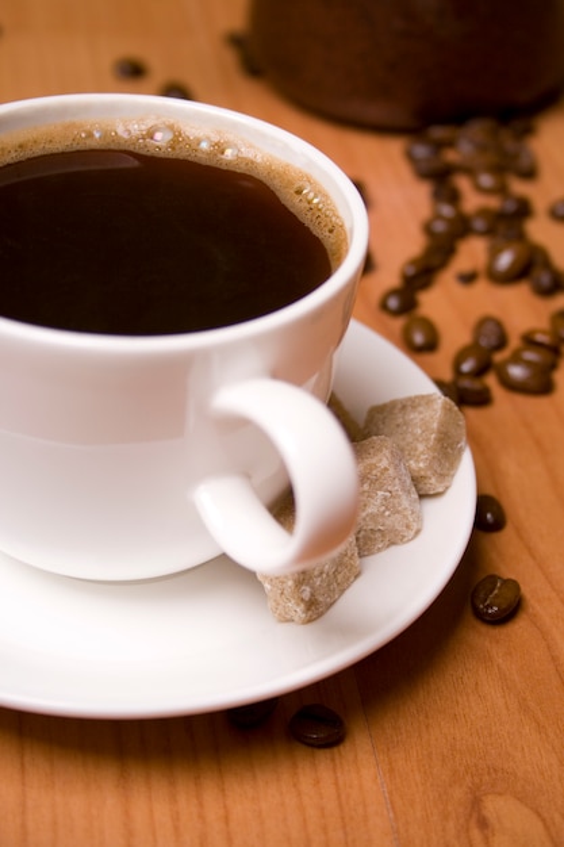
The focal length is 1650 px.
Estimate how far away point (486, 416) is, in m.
0.412
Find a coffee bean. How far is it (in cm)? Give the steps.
Pixel: (317, 725)
Endpoints: (290, 720), (344, 731)
Span in pixels = sqrt((344 - 290)^2 + (731 - 720)^2) = 55 px
Actual span ≈ 1.1 cm
Depth = focal length * actual span / span in pixels = 1650 * 1.1 / 55 = 33.0 cm
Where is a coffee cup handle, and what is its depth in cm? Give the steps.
Pixel: (306, 474)
Endpoints: (280, 574), (287, 383)
Span in pixels = sqrt((287 - 280)^2 + (574 - 383)^2) = 191 px
Actual span ≈ 3.2 cm
Depth = focal length * actual span / span in pixels = 1650 * 3.2 / 191 = 27.6 cm
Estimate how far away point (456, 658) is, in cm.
33.9
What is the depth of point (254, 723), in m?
0.318
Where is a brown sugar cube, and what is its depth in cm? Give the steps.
Pixel: (310, 581)
Endpoints: (283, 621), (352, 535)
Span in pixels = sqrt((352 - 283)^2 + (621 - 535)^2) = 110 px
Actual span ≈ 2.1 cm
Depth = focal length * actual span / span in pixels = 1650 * 2.1 / 110 = 31.5 cm
